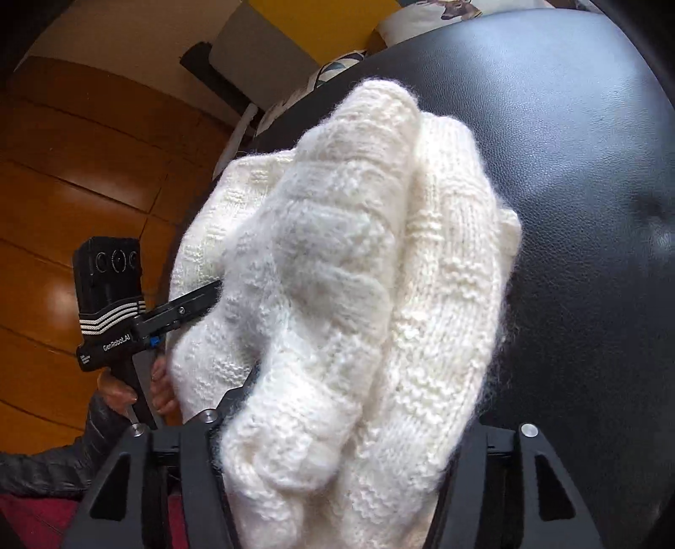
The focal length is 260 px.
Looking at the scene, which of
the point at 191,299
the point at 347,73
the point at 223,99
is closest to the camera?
the point at 191,299

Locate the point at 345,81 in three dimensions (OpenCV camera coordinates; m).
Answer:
(0.018, -0.286, 0.263)

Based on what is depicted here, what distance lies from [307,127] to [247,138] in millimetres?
730

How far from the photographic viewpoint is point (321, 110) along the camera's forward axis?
0.911 ft

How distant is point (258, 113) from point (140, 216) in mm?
739

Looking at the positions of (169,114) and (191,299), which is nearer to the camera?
(191,299)

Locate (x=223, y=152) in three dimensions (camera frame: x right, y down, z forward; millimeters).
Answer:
(-401, -525, 800)

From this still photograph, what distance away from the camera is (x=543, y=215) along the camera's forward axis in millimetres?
101

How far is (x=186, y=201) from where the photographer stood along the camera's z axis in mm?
1169

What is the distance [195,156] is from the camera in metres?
1.189

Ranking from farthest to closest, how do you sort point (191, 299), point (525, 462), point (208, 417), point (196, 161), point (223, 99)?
point (196, 161) > point (223, 99) > point (191, 299) > point (208, 417) > point (525, 462)

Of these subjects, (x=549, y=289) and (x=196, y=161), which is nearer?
(x=549, y=289)

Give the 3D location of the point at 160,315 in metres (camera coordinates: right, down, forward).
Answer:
(-0.102, 0.013, 0.130)

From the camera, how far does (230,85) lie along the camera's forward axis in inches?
31.45

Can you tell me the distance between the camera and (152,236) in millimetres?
1031

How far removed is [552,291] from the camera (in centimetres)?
9.3

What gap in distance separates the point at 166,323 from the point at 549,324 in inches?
8.09

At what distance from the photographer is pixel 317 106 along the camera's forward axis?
0.955ft

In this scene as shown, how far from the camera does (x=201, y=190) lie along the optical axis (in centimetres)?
122.9

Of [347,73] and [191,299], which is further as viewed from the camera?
[347,73]

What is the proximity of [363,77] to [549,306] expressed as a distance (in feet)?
1.028

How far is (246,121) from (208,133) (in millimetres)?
617

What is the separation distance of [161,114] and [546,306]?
5.775 ft
